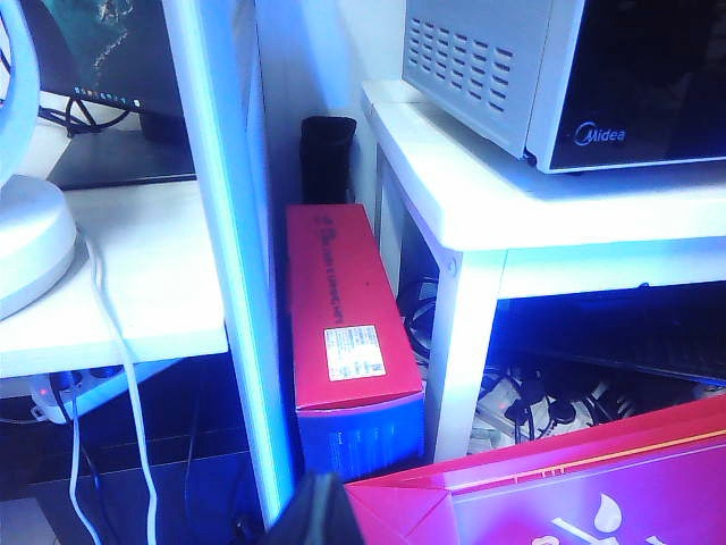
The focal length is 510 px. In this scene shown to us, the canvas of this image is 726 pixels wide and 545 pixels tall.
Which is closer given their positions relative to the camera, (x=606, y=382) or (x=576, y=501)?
(x=576, y=501)

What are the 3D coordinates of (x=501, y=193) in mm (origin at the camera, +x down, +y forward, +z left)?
(-66, 423, -106)

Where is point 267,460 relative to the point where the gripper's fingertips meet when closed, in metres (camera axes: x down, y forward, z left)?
(0.110, 0.314, 0.074)

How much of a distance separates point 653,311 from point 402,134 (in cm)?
50.4

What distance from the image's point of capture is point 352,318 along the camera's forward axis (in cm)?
51.4

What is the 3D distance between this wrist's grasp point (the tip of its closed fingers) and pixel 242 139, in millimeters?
261

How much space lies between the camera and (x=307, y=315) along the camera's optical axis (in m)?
0.52

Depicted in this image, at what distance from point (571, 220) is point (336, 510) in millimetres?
363

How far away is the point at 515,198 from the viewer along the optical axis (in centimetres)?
41.7

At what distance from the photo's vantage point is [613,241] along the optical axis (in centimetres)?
40.8

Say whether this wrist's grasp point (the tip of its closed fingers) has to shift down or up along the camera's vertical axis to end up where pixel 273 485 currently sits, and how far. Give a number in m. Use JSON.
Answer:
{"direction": "down", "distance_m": 0.136}

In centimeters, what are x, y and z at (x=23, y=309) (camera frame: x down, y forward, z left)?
(2.8, 41.1, 27.8)

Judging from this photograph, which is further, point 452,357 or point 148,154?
point 148,154

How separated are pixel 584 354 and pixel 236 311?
53.7 centimetres

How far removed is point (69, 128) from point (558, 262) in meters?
0.72

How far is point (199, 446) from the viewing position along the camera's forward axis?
773 millimetres

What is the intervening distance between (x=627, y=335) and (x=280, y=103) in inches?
27.15

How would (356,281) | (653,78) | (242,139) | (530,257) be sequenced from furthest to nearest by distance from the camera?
(356,281) > (530,257) > (653,78) > (242,139)

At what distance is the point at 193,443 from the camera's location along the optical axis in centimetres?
77.7

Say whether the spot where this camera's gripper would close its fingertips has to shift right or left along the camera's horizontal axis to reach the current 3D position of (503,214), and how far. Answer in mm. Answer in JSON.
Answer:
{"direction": "right", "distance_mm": 108}

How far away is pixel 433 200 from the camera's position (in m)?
0.42

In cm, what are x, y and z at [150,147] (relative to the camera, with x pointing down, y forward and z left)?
(-17.9, 72.8, 31.3)

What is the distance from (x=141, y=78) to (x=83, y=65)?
0.08 metres

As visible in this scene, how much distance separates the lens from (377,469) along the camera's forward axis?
1.534ft

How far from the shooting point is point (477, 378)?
1.615 feet

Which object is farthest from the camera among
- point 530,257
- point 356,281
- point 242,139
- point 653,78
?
point 356,281

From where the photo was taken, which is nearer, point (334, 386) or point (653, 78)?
point (653, 78)
